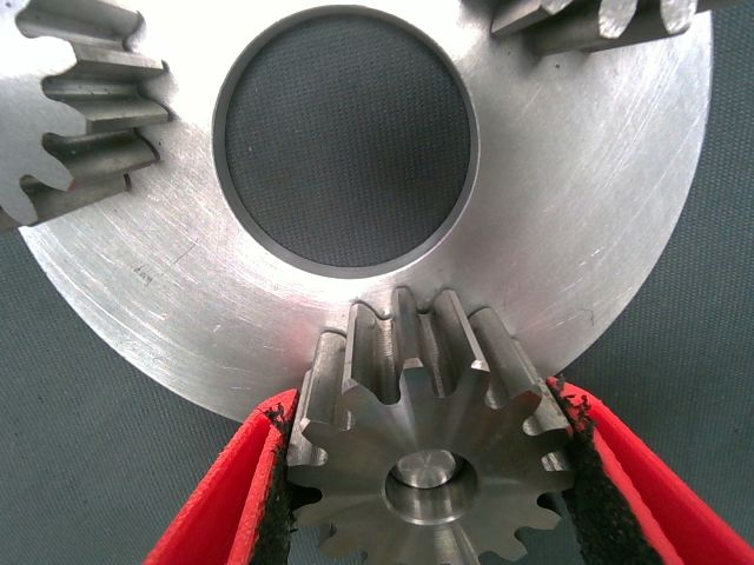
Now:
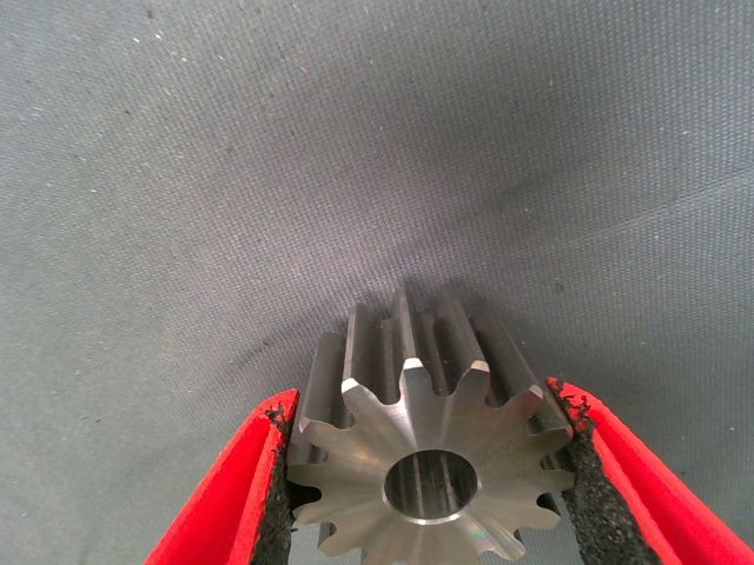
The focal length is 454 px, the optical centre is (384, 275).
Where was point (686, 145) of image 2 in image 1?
out of view
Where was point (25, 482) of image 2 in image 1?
out of view
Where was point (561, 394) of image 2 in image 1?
on the gripper
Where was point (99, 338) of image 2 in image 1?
out of view
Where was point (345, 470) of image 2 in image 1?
moved
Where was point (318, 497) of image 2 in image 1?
moved
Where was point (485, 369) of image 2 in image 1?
on the gripper
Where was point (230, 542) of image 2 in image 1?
on the gripper
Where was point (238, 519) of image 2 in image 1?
on the gripper
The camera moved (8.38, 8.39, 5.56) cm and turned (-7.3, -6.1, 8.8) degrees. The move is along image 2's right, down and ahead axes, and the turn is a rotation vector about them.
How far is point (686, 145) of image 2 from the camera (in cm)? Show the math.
In image 1: out of view, so can't triangulate
Estimated depth ≈ 8.7 cm
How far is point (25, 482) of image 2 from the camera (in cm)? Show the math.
In image 1: out of view, so can't triangulate
Estimated depth ≈ 13.1 cm
